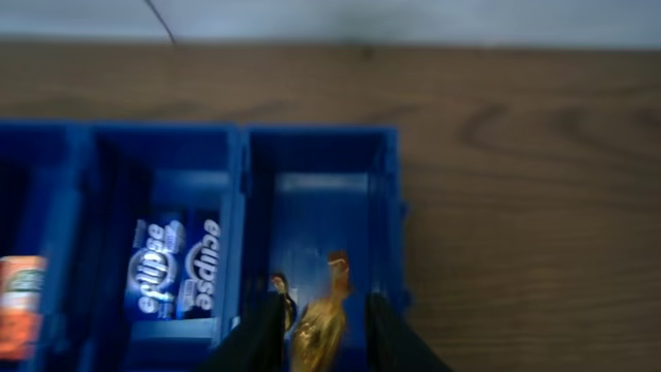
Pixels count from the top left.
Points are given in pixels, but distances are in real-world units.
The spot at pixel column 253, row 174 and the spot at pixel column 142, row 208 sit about 108 mm from each other.
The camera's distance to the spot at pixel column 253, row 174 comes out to 222 mm.
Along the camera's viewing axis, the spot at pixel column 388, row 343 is 64 mm out.
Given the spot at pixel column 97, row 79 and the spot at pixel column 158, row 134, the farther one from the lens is the spot at pixel column 97, row 79.
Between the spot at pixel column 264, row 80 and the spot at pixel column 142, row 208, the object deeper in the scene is the spot at pixel column 264, row 80.
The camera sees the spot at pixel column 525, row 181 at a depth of 297 mm.
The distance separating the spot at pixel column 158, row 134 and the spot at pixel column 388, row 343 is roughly 210 mm.
